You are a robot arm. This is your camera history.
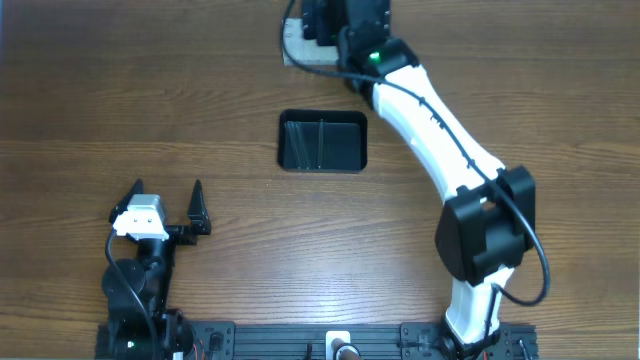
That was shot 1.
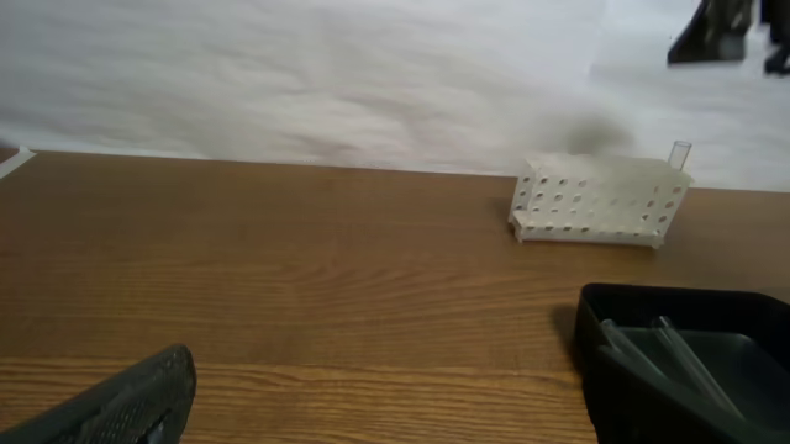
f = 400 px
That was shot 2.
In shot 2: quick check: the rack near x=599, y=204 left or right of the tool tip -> right
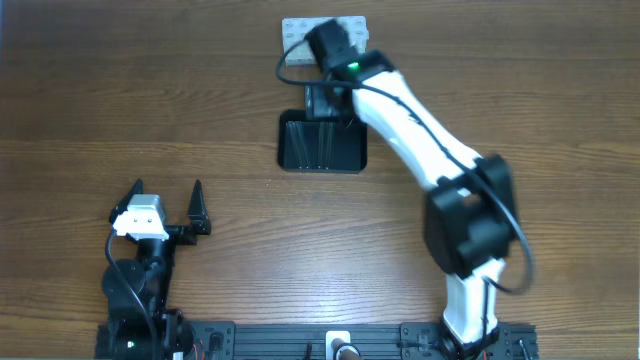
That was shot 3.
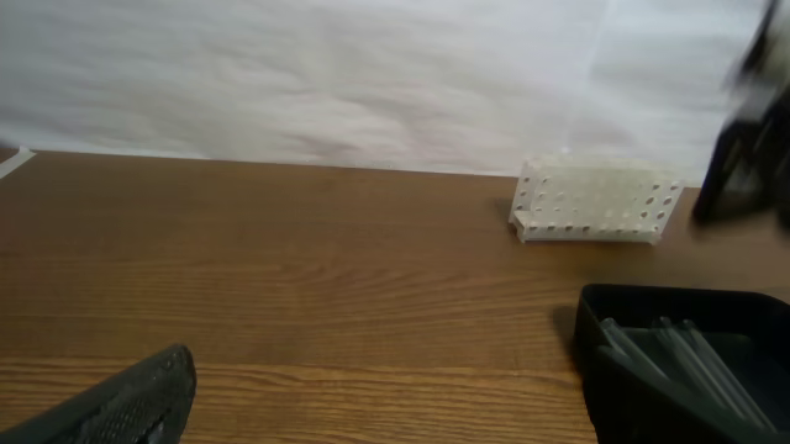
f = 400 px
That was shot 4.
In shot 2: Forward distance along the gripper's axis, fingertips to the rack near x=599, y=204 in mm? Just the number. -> 356
